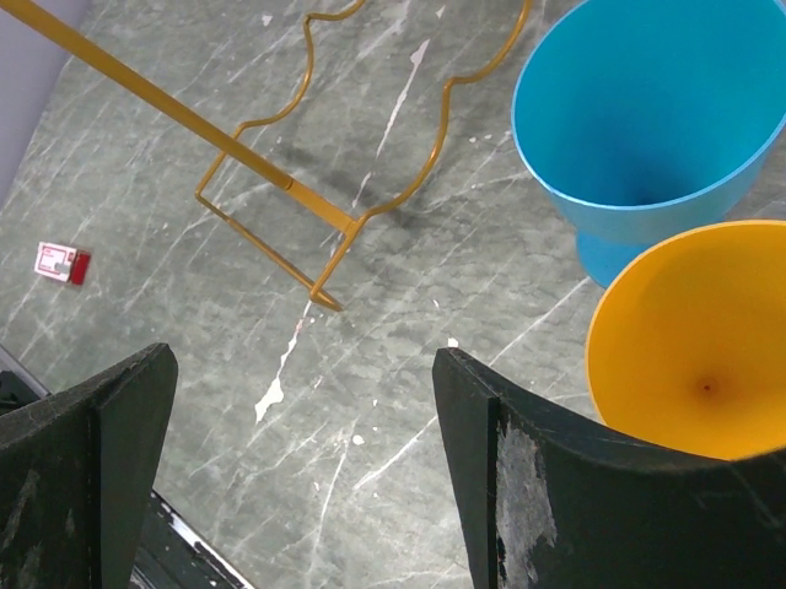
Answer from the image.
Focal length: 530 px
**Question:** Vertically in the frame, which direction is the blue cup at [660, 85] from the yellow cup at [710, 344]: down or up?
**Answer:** Up

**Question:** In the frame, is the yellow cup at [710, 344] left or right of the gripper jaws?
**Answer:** Right

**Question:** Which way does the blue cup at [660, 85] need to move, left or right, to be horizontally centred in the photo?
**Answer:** Left

